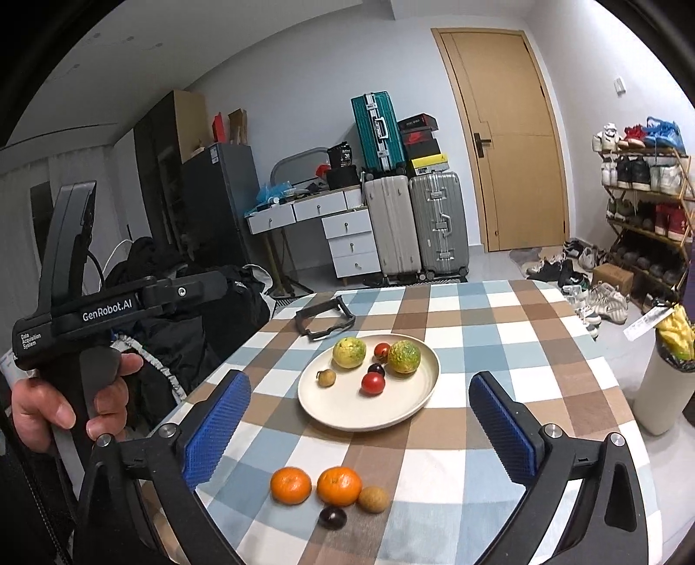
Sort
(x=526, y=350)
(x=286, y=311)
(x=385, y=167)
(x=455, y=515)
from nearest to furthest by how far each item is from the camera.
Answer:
1. (x=455, y=515)
2. (x=526, y=350)
3. (x=286, y=311)
4. (x=385, y=167)

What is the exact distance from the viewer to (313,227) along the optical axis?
97.09 inches

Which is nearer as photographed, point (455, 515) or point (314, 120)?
point (455, 515)

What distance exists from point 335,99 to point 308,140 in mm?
527

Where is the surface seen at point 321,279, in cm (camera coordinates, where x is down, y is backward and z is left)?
(-20.5, -256.4, 37.9)

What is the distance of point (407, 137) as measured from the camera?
1939 millimetres

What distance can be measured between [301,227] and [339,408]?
7.784 ft

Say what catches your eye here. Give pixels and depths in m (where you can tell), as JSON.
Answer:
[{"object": "dark plum", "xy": [332, 518], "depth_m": 0.183}, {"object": "small brown fruit", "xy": [326, 377], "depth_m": 0.390}, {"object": "brown kiwi-like fruit", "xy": [372, 499], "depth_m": 0.196}, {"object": "cream plate", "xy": [417, 404]}]

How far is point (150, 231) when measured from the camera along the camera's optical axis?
2303 mm

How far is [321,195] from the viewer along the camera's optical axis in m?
2.034

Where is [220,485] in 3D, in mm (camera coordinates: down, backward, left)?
(230, -239, 175)

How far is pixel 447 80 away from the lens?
1.868 metres

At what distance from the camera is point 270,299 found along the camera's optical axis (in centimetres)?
111.6

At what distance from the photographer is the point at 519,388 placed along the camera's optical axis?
300 millimetres

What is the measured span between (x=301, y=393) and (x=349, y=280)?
6.734 ft

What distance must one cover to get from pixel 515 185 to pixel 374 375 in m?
2.791

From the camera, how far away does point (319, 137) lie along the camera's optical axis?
7.550 feet

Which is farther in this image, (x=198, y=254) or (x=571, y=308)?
(x=198, y=254)
